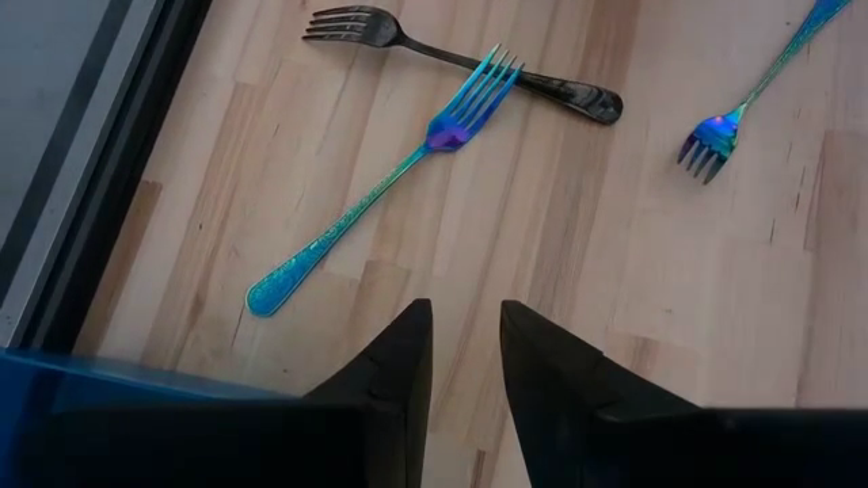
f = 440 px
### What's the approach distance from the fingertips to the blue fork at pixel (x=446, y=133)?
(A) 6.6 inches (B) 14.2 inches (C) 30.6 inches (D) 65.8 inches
A

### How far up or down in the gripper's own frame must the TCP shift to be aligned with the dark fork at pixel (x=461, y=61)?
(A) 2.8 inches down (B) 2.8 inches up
B

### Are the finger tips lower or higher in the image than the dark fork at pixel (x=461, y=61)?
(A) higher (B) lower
B

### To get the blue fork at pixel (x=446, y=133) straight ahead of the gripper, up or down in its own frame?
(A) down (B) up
B

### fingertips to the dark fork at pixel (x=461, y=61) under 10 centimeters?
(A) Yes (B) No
B

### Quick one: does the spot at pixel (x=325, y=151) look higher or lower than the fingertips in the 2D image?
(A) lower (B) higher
B

